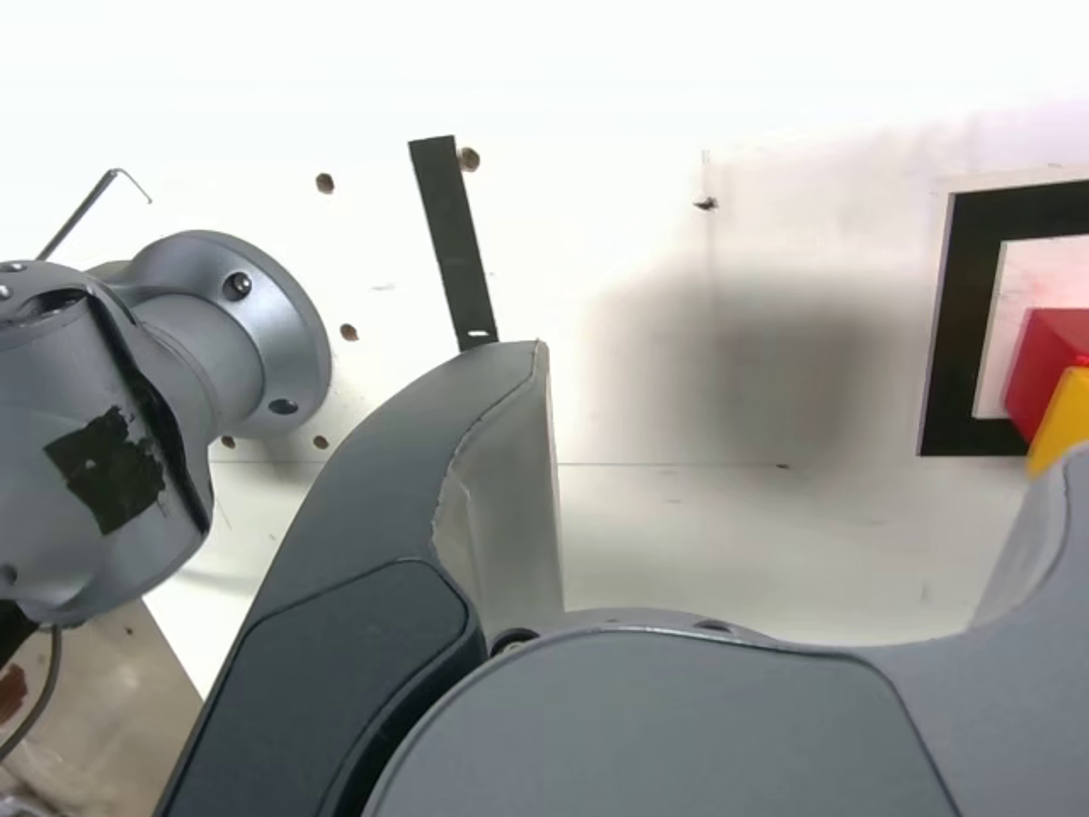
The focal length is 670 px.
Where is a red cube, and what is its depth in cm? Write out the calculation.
Location: (1052, 344)
Endpoints: (1027, 439), (1067, 311)
Size in pixels = √((1067 − 1027)² + (439 − 311)²) = 134 px
True size ≈ 4.6 cm
Distance from the camera = focal length × true size ÷ size in pixels = 670 × 4.6 ÷ 134 = 23.0 cm
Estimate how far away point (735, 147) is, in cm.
23.0
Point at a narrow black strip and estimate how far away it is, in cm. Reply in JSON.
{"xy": [436, 165], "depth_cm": 25.8}
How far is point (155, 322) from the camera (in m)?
0.265
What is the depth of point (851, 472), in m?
0.283
